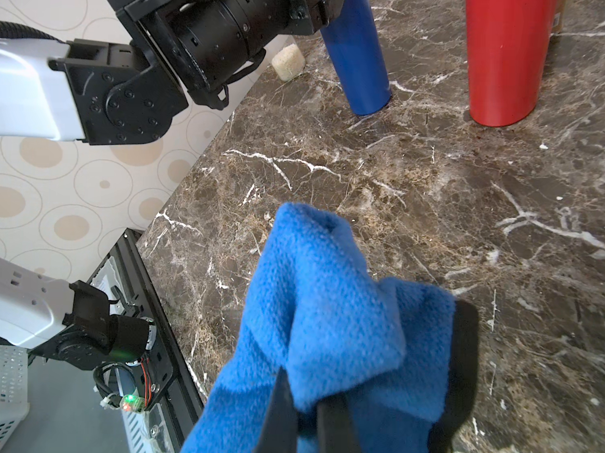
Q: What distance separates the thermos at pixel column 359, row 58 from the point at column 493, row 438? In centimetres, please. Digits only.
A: 38.4
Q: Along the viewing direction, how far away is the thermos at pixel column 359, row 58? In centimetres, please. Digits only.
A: 33.8
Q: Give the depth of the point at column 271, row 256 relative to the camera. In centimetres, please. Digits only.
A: 8.8
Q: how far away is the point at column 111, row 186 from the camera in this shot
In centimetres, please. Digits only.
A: 61.1
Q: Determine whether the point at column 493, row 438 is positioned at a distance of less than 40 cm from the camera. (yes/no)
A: yes
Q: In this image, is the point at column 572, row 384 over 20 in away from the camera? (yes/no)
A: no
